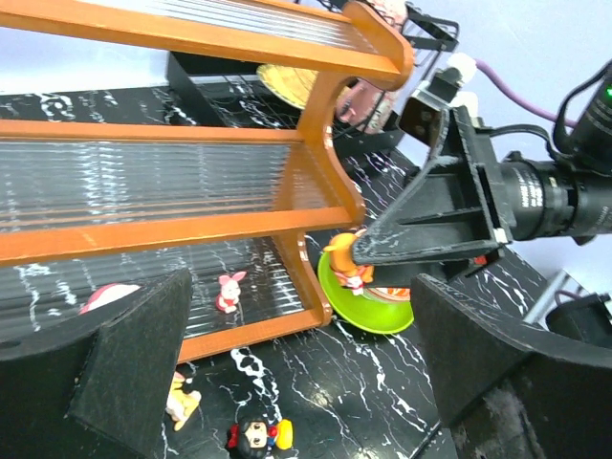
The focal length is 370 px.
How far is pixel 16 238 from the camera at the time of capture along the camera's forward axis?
0.778 feet

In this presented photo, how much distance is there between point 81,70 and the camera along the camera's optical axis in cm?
60.1

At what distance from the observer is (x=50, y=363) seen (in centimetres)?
6.5

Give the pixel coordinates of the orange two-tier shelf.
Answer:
[192,154]

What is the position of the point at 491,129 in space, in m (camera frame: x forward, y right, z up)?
(0.242, 0.120, 0.068)

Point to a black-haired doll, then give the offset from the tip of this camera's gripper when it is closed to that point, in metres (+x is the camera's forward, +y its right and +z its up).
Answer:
[253,435], offset (0.181, -0.046, -0.162)

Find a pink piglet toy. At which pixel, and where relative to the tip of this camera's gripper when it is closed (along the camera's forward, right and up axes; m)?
[228, 292], offset (0.238, -0.080, -0.042)

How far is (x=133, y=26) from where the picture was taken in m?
0.198

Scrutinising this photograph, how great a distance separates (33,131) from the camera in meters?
0.302

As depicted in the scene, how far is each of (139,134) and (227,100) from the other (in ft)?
1.371

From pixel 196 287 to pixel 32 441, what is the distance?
38.3 centimetres

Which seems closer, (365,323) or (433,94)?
(433,94)

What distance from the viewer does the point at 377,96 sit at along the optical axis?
72.4 cm

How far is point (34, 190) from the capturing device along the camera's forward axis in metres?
0.278

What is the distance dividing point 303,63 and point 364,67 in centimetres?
5.2

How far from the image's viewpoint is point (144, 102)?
636 mm

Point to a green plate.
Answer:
(368,314)

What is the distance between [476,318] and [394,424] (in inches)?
14.69

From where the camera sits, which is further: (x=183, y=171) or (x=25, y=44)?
(x=25, y=44)

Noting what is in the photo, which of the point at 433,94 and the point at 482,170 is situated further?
the point at 433,94

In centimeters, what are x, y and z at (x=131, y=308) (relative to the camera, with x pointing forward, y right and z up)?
(9.8, -4.7, -2.0)

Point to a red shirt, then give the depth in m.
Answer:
[349, 265], 0.231 m
